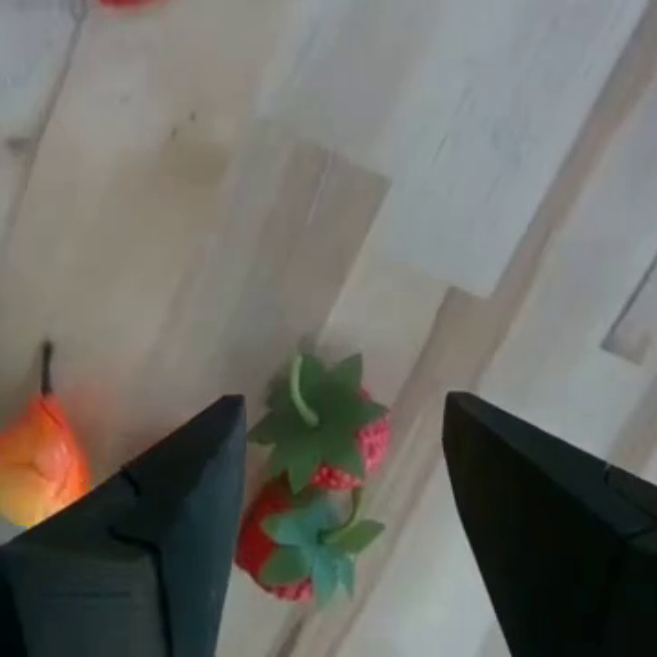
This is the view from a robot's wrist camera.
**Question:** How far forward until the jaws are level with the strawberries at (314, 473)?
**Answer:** 4.6 cm

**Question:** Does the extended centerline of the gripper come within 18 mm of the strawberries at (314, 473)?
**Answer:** no

